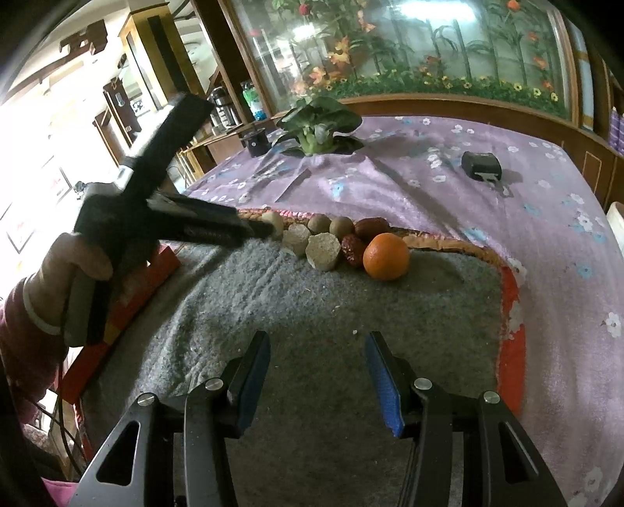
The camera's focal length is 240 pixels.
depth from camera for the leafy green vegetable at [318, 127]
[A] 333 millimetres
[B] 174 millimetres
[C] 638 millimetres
A
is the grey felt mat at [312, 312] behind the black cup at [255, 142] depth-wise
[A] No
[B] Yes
A
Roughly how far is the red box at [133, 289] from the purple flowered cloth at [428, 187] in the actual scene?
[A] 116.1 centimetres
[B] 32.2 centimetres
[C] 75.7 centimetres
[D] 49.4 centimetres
B
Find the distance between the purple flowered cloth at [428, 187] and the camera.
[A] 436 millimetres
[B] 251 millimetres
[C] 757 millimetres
B
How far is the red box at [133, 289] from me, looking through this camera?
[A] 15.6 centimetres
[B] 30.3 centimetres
A
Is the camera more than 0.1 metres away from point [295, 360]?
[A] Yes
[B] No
A
